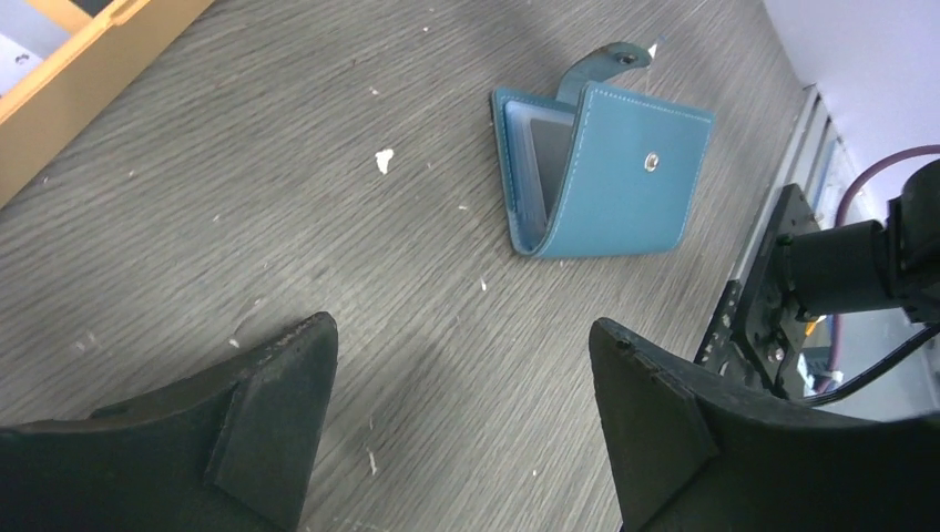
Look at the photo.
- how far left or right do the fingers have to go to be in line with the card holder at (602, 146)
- Right 5.4 cm
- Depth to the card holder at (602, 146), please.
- Approx. 18.5 cm
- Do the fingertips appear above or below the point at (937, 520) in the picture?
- Above
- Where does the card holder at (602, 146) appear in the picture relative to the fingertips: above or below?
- Above
